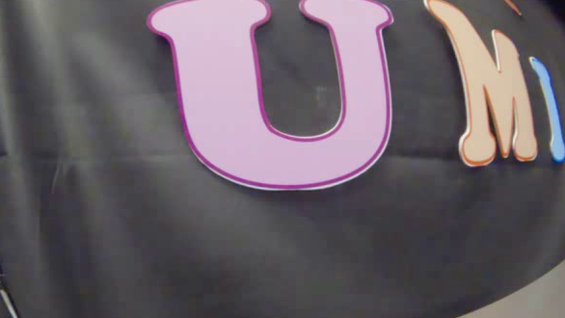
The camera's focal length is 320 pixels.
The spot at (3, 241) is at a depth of 23.7 centimetres.
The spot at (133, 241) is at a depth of 35.3 centimetres.
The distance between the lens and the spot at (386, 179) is 42.4 centimetres.
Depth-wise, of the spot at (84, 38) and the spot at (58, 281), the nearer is the spot at (58, 281).
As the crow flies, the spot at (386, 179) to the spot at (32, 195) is 44.2 centimetres.
